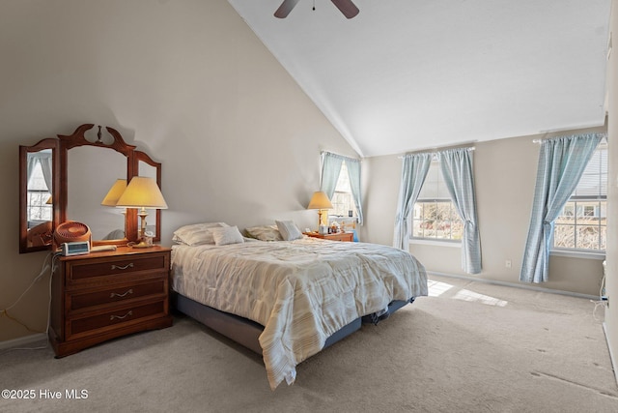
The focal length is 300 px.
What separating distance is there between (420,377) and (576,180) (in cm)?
367

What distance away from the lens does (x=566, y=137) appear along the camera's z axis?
4.07 metres

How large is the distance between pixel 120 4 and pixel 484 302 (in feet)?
17.0

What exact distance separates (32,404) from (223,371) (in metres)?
1.05

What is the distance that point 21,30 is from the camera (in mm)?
2490

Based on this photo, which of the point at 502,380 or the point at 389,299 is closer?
the point at 502,380

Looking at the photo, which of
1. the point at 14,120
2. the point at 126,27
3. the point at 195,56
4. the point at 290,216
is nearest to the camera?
the point at 14,120

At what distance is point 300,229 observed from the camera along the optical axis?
16.6 ft

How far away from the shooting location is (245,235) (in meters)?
4.13

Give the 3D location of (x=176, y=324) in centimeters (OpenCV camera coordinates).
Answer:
(-127, 113, 291)

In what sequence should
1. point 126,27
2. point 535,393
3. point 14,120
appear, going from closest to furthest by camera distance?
1. point 535,393
2. point 14,120
3. point 126,27

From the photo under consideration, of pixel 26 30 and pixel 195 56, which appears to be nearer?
pixel 26 30

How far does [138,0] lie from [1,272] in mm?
2833

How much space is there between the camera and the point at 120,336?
8.37 feet

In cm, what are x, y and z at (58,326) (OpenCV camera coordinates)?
(-193, 92, 234)

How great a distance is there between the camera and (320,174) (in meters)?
5.35

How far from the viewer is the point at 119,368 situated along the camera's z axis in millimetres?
2127

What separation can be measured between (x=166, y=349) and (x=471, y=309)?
10.3 ft

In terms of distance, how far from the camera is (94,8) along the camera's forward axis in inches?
112

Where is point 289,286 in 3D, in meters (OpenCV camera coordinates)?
(-0.13, 0.53, 2.00)

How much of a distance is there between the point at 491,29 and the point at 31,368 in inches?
195

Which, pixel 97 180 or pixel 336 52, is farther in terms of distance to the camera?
pixel 336 52

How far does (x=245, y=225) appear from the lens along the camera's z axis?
4207mm
